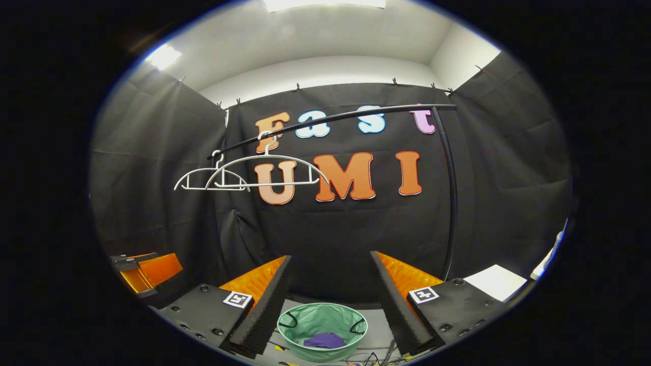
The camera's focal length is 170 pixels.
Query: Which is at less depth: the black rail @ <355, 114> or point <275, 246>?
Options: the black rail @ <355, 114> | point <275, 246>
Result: the black rail @ <355, 114>
